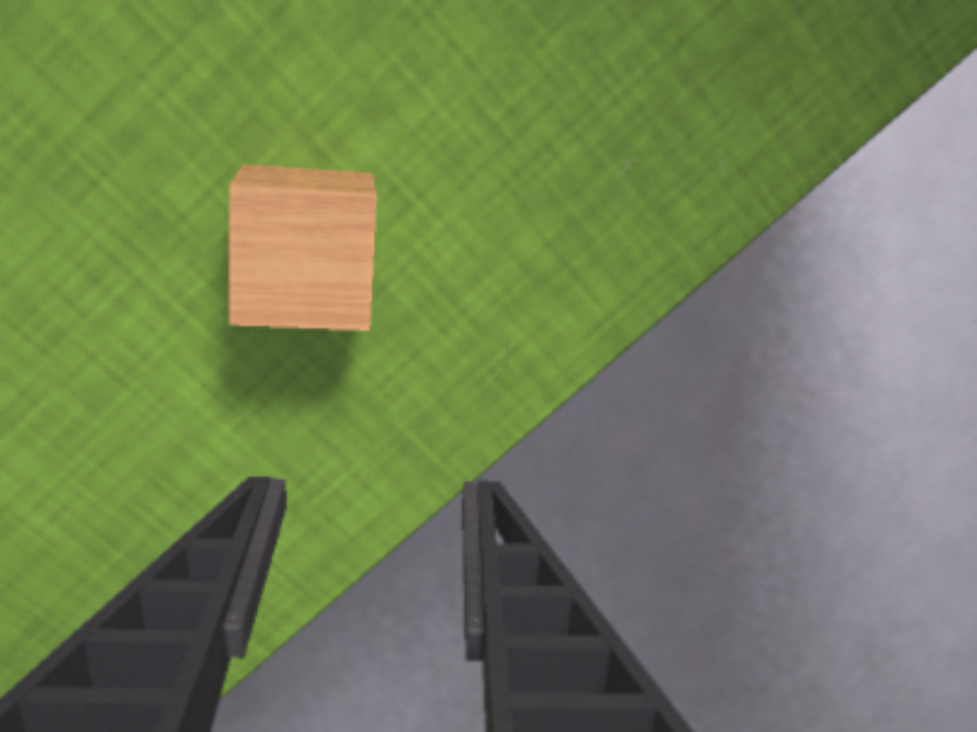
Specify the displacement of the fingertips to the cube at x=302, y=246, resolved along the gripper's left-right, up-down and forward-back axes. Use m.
0.027 to the left, 0.007 up and 0.108 forward
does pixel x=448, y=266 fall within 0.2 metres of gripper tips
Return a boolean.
true
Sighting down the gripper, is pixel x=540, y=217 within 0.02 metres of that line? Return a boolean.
false
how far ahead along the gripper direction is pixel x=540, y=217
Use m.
0.153
